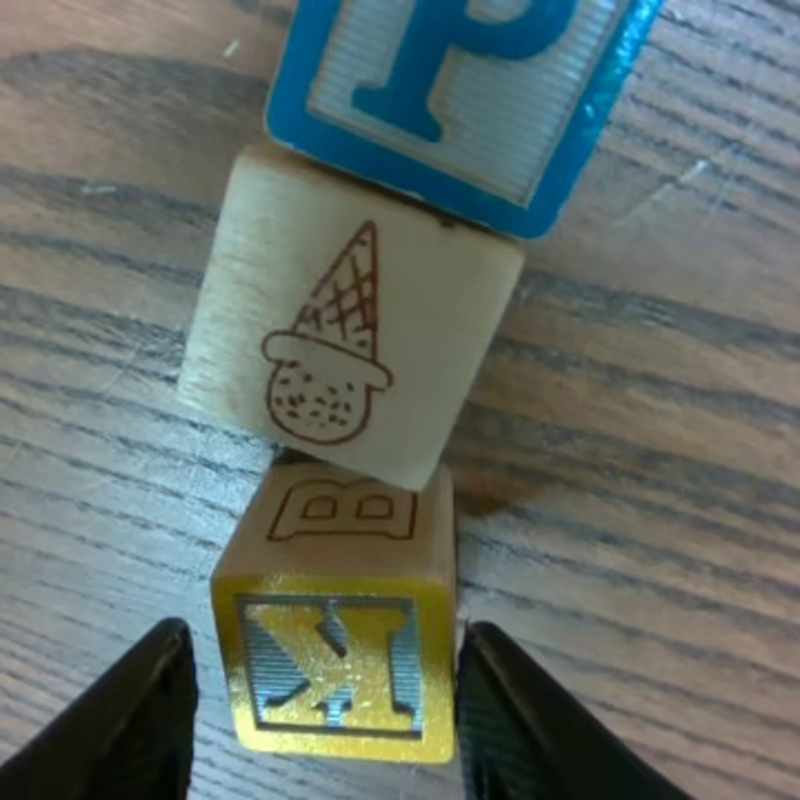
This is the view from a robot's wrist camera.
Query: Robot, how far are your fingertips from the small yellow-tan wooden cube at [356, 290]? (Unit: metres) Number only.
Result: 0.051
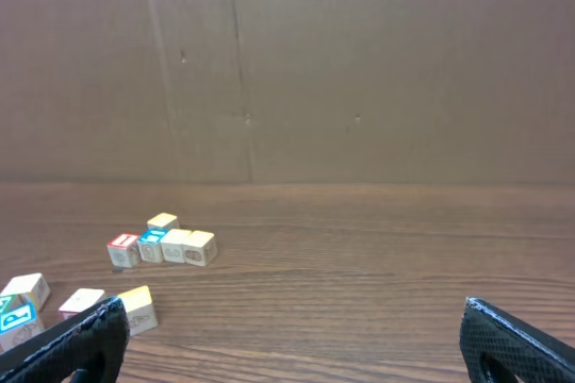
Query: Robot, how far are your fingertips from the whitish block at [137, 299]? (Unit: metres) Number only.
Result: 0.293
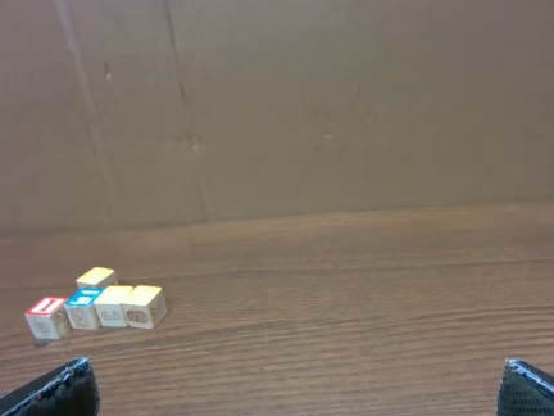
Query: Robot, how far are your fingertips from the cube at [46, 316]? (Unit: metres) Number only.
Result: 0.397
